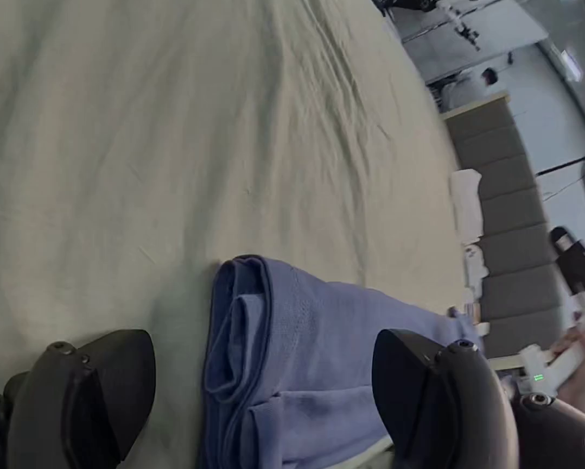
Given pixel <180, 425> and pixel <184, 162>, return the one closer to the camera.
Pixel <180, 425>.

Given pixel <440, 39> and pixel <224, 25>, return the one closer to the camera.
Pixel <224, 25>.

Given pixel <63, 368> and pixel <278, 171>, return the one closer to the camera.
Pixel <63, 368>.

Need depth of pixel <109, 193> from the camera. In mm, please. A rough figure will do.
105 millimeters.

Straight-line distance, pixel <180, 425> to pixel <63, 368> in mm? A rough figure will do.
They're about 66 millimeters apart.

